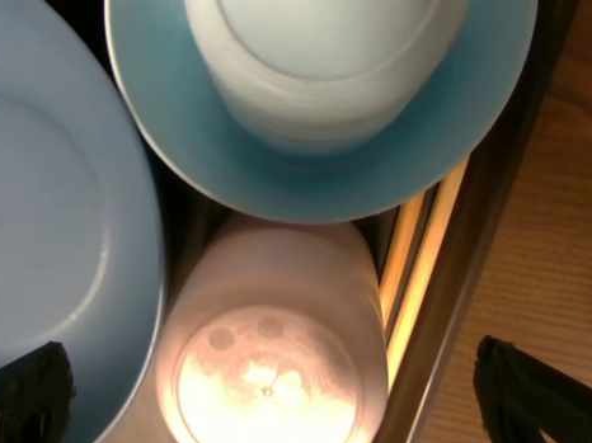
Per the end effector's camera, does it need to go up or down to point at the small light-blue bowl located at 459,127?
A: up
B: down
Answer:
A
Would a 3 centimetres advance of the TCP along its approach vector fall short of the whitish cup located at 325,57?
A: Yes
B: No
Answer:
B
In the image from the wrist camera, what shift lines the gripper up on the whitish cup located at 325,57?
A: 1.2 centimetres to the right and 6.8 centimetres down
B: 1.2 centimetres to the right and 6.8 centimetres up
Answer:
B
hmm, the small light-blue bowl located at 459,127... left of my hand or right?
A: right
B: left
Answer:
A
How far does the hand have to reach forward to get level with the small light-blue bowl located at 459,127?
A: 2.8 centimetres
B: 1.6 centimetres
C: 9.1 centimetres
D: 5.1 centimetres
Answer:
D
